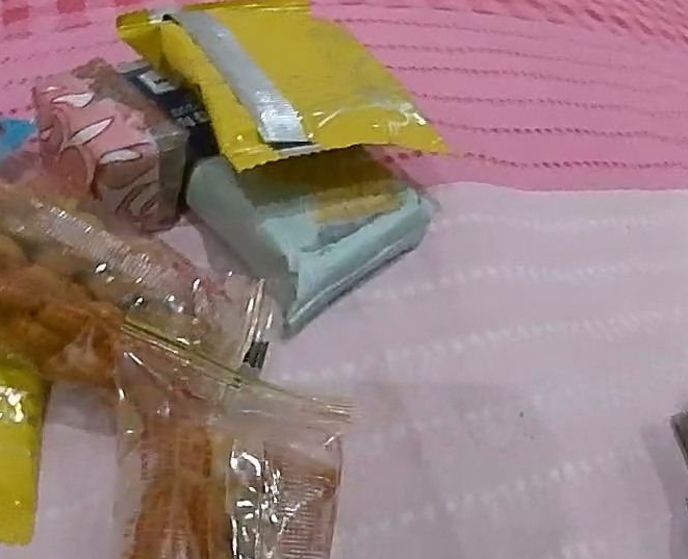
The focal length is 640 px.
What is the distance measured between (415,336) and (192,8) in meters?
0.13

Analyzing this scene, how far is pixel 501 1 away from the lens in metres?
0.34

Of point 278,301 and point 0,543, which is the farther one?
point 278,301

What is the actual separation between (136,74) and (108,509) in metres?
0.13

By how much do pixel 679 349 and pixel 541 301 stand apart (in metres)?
0.05

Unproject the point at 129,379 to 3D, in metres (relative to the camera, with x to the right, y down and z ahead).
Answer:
(-0.040, 0.018, 0.116)

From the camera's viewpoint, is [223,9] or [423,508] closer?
[423,508]

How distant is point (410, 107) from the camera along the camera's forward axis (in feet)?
0.61

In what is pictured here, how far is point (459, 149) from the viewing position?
0.754ft

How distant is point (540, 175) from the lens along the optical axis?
0.23m

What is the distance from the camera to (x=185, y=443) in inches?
4.22

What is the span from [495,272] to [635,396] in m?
0.06

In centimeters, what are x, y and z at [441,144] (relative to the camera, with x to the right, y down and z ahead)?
(3.0, -4.1, 18.8)

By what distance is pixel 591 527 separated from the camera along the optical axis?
0.477ft

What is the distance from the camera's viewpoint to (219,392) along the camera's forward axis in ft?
0.38

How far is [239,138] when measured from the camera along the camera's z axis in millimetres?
152

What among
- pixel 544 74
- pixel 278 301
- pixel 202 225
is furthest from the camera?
pixel 544 74

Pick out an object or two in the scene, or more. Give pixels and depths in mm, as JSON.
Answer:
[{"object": "pink wrapped box", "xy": [109, 152], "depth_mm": 153}, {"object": "pale blue pack", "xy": [312, 235], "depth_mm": 163}]
